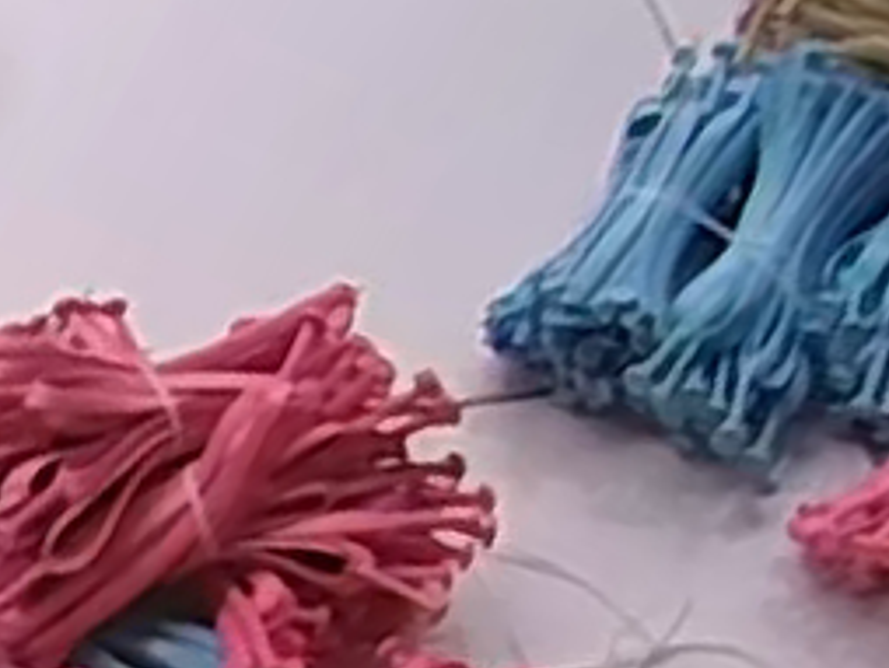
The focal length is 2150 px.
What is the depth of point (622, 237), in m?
0.98
